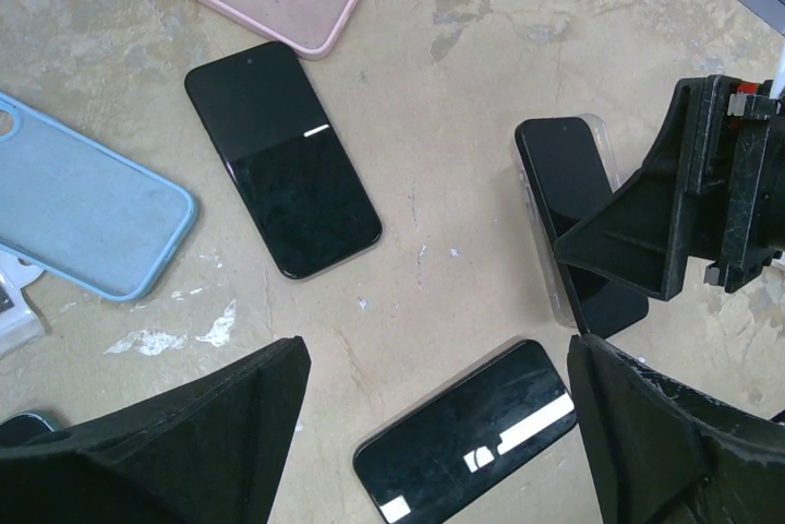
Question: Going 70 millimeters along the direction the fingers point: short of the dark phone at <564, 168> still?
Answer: yes

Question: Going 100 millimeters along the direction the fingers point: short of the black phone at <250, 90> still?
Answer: yes

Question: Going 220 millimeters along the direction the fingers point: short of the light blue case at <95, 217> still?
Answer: no

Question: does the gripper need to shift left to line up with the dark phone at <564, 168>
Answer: no

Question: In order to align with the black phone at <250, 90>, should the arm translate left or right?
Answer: left

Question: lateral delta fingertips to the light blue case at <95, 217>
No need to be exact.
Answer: 21 centimeters to the left

